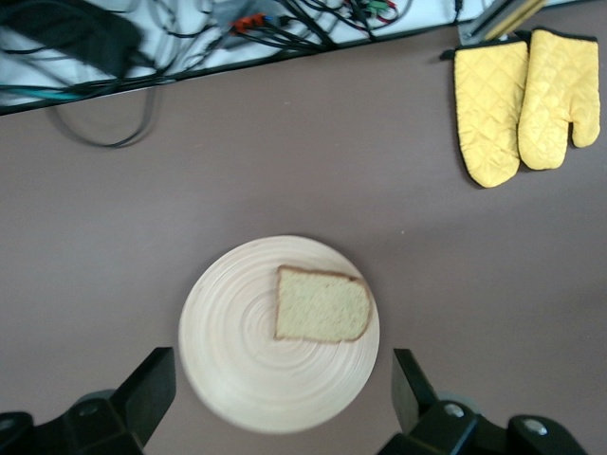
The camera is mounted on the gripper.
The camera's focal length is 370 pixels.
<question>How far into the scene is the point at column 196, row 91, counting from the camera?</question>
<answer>57.2 cm</answer>
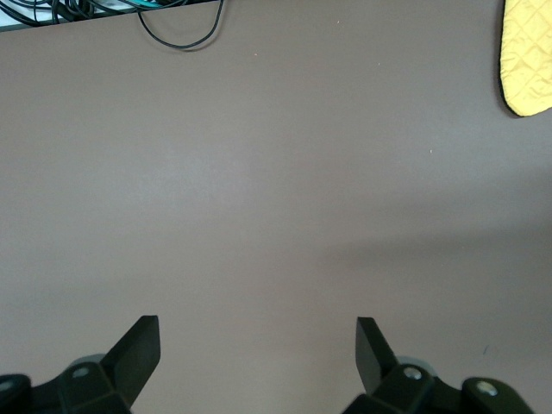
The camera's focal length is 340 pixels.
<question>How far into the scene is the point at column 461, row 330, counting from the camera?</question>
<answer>60.9 cm</answer>
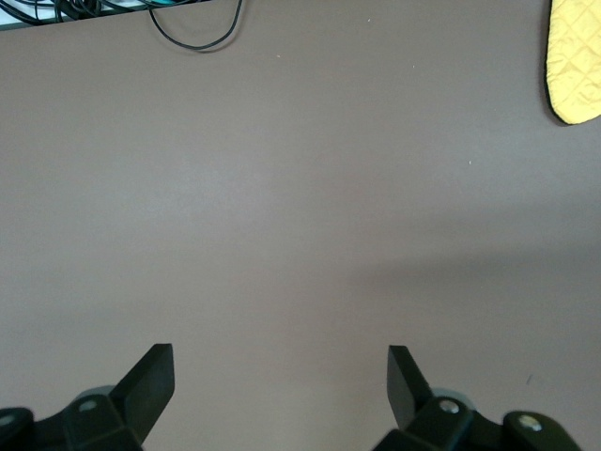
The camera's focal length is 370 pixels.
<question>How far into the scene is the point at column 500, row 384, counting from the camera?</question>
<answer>61.1 cm</answer>
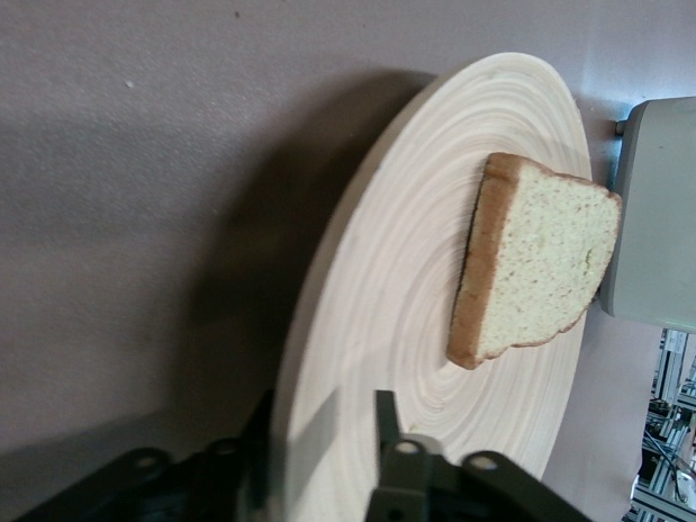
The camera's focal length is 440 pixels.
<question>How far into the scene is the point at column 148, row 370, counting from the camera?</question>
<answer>13.7 cm</answer>
